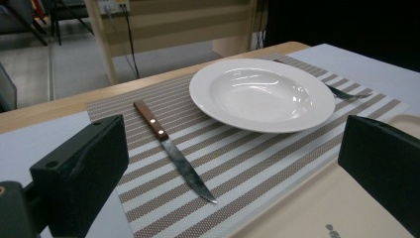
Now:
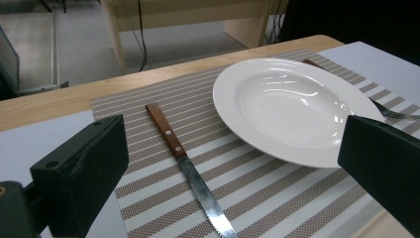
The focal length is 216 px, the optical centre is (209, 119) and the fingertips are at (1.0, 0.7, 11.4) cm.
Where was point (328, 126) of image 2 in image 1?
[288, 105]
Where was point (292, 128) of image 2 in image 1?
[259, 111]
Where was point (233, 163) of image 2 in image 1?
[209, 140]
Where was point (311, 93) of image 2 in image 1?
[273, 82]
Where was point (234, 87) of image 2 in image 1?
[208, 83]
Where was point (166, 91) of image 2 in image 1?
[152, 93]
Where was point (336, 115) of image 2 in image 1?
[294, 96]
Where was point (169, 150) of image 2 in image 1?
[153, 135]
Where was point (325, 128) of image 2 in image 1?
[286, 107]
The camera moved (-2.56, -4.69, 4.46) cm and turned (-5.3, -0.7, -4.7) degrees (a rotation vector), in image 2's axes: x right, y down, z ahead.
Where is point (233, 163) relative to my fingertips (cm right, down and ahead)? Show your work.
In image 1: (209, 140)
Lens distortion: small
With the camera's turn undone = (209, 140) rotated by (5.3, 0.7, 4.7) degrees = (211, 120)
Parallax in y = 120 - 163 = -43 px
Pixels from centre = 120 - 119 = 1 px
Depth = (focal length * move down - pixels from centre * move ahead) / parallax = (216 * (-4.69) - 1 * 4.46) / (-43) = (-1013.04 - 4.46) / (-43) = -1017.5 / (-43) = 23.7 cm
Right of the camera = (x - centre x) * depth / focal length = (233 - 209) * 23.7 / 216 = 2.6 cm
Down from the camera = (y - centre y) * depth / focal length = (163 - 119) * 23.7 / 216 = 4.8 cm
Offset = (right, down, depth) - fingertips = (2.6, 4.8, 23.7) - (1.0, 0.7, 11.4) = (1.6, 4.1, 12.3) cm
Between the fingers? no
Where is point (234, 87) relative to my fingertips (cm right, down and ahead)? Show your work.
In image 1: (208, 83)
Lens distortion: small
With the camera's turn undone = (208, 83) rotated by (5.3, 0.7, 4.7) degrees = (214, 62)
Parallax in y = 62 - 87 = -25 px
Pixels from centre = 62 - 119 = -57 px
Depth = (focal length * move down - pixels from centre * move ahead) / parallax = (216 * (-4.69) - (-57) * 4.46) / (-25) = (-1013.04 - (-254.22)) / (-25) = -758.82 / (-25) = 30.4 cm
Right of the camera = (x - centre x) * depth / focal length = (234 - 209) * 30.4 / 216 = 3.5 cm
Down from the camera = (y - centre y) * depth / focal length = (87 - 119) * 30.4 / 216 = -4.5 cm
Offset = (right, down, depth) - fingertips = (3.5, -4.5, 30.4) - (1.0, 0.7, 11.4) = (2.5, -5.2, 19.0) cm
Between the fingers? no
